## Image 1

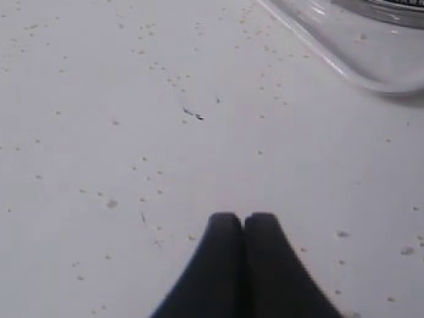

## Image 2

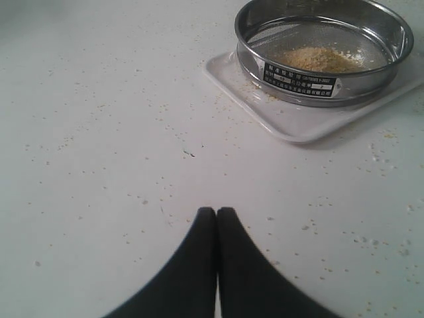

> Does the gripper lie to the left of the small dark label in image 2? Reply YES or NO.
YES.
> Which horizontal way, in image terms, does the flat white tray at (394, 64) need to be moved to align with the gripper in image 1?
left
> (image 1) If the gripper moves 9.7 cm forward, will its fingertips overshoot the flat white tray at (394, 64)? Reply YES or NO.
NO.
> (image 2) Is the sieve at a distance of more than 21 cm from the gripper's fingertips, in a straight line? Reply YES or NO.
YES.
